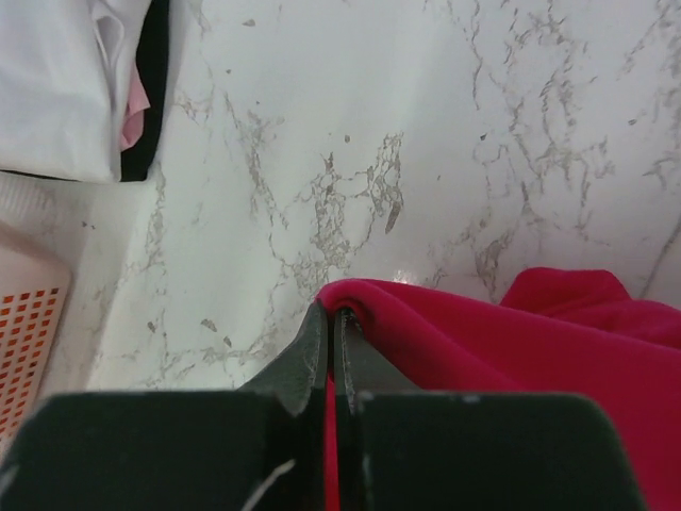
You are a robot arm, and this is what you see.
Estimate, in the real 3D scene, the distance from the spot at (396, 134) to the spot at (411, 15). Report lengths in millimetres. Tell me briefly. Somewhere around 74 mm.
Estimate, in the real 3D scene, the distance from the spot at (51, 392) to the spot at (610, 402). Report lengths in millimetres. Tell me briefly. Somewhere around 455 mm.
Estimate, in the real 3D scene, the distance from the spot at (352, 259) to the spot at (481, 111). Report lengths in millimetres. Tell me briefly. Somewhere around 115 mm.
